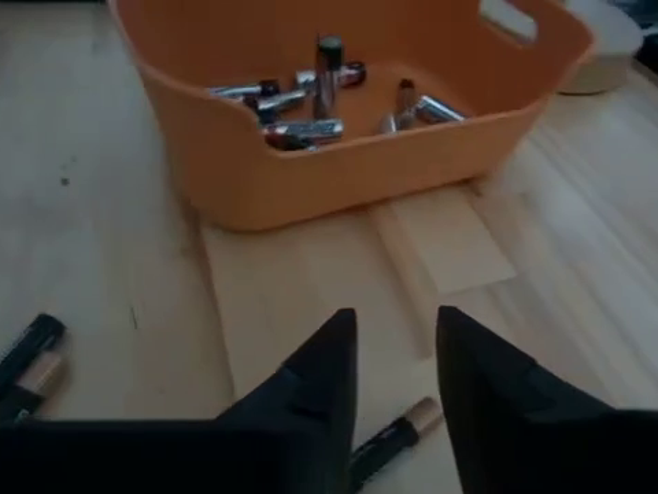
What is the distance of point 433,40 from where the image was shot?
290 millimetres

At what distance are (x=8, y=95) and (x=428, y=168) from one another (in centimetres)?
23.4

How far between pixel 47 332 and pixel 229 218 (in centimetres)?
7.8

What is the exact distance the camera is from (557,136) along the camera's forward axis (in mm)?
287

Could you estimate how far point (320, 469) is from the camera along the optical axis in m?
0.058

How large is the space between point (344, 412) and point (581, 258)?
187 mm

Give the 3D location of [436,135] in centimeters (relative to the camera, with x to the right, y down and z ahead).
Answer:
(4.6, -4.8, 19.0)

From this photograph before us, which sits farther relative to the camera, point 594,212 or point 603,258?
point 594,212

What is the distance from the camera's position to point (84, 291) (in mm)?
178

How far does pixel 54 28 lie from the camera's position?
1.009 ft

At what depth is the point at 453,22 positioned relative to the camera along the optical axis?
27.7 cm

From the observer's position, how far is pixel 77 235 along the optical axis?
0.195 m

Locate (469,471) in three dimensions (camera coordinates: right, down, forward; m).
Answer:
(0.026, 0.041, 0.081)

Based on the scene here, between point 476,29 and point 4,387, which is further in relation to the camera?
point 476,29

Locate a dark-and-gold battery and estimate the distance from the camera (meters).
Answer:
[392,435], 0.145 meters

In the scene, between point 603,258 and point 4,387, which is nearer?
point 4,387

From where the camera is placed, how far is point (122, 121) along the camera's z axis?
24.9 cm

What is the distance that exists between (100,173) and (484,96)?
21.8 centimetres
